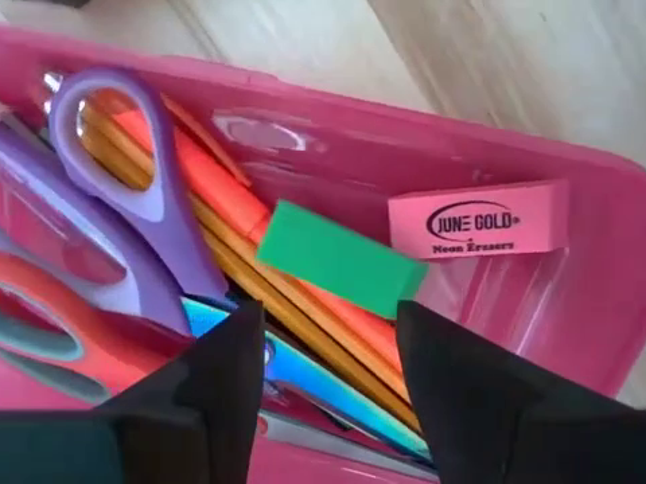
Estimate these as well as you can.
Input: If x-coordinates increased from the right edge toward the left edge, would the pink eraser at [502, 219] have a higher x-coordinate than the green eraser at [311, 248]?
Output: No
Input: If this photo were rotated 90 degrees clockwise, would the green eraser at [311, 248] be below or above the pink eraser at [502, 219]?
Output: Above
